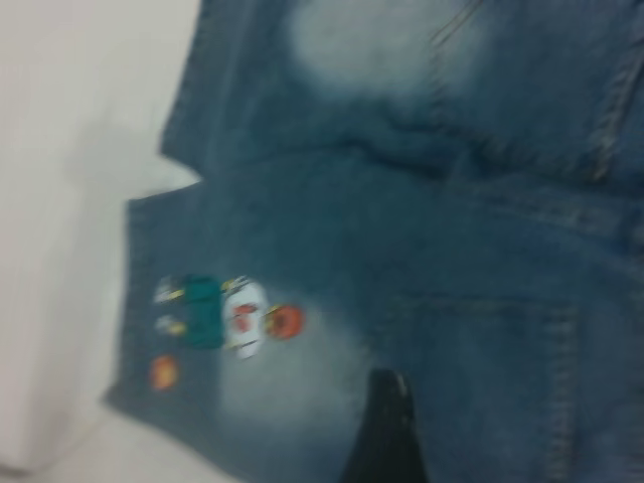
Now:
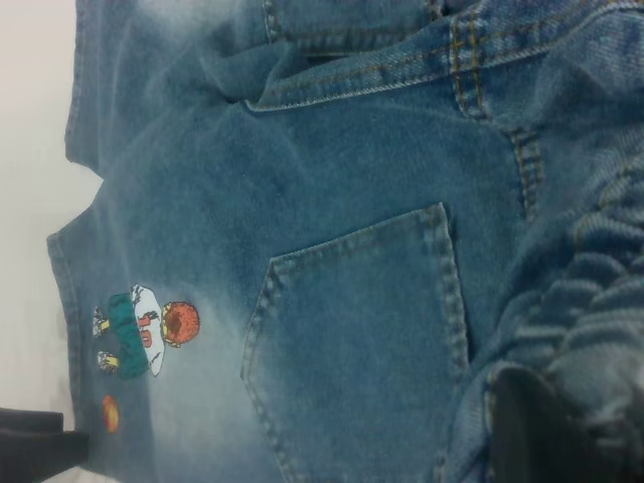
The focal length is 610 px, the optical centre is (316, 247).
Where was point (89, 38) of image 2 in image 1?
[207, 59]
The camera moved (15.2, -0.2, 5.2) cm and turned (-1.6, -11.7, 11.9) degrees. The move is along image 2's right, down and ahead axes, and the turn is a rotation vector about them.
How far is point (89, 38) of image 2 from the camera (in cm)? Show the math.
In image 1: (207, 59)
Lens distortion: small
Without the rotation = (207, 59) rotated by (1.6, 11.7, -11.9) degrees = (294, 58)
Shift in x = 294 − 89 = 205 px
Pixels from centre = 294 − 316 = -22 px
Depth = (focal length × move right − pixels from centre × move ahead) ÷ shift = (610 × 15.2 − (-22) × 5.2) ÷ 205 = (9272 − (-114.4)) ÷ 205 = 9386.4 ÷ 205 = 45.8 cm
